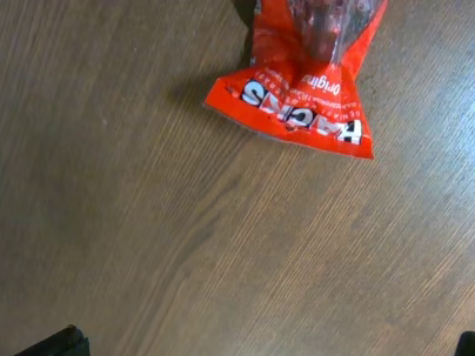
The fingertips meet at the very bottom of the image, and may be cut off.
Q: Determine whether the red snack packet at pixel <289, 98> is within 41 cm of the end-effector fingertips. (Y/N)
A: Y.
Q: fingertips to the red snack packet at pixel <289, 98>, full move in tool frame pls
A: Right: 1.2 cm, up: 3.5 cm, forward: 18.1 cm.
